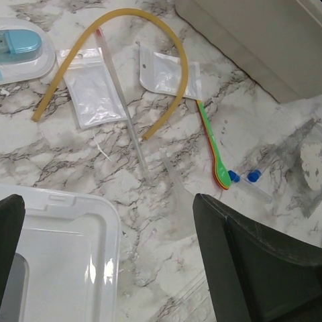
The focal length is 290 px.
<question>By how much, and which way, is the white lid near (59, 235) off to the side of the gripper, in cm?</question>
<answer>5.5 left</answer>
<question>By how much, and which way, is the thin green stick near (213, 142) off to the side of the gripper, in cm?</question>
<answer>13.0 right</answer>
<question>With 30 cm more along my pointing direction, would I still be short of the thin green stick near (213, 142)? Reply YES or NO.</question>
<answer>NO.</answer>
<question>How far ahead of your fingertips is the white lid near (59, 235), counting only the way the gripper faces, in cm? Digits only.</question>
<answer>4.7</answer>
